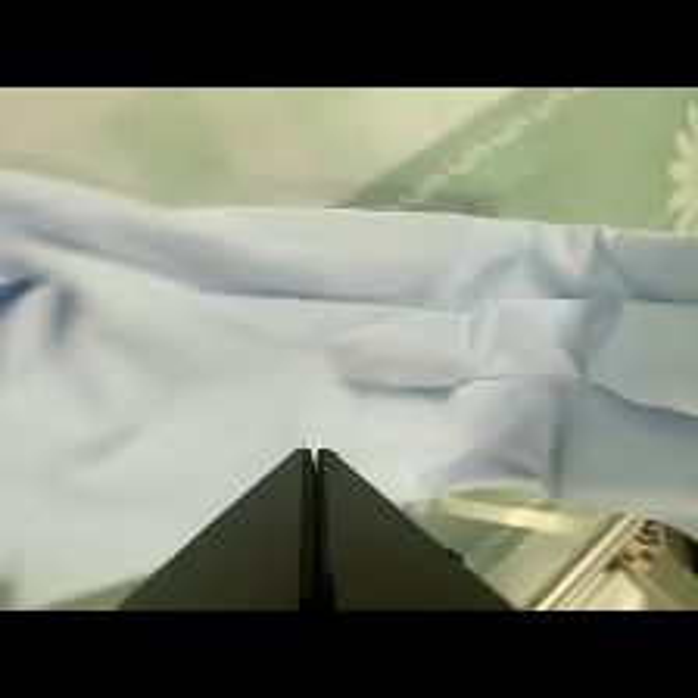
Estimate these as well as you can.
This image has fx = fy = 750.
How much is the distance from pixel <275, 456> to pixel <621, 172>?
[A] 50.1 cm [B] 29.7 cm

B

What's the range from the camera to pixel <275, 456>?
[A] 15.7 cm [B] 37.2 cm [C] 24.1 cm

B

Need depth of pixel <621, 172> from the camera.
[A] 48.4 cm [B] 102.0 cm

A

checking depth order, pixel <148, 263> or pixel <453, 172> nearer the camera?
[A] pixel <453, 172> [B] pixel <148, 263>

B

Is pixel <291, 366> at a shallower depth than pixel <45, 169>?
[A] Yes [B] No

B

